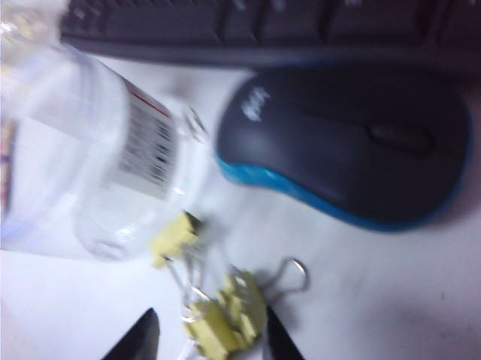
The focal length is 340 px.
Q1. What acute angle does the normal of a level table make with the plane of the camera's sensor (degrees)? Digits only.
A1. 53

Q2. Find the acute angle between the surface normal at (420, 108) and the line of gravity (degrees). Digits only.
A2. 30

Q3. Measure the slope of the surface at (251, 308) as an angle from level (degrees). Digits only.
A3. 51

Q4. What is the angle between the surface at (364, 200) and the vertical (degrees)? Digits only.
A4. 58

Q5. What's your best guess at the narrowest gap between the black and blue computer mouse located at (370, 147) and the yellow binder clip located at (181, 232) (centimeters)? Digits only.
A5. 3

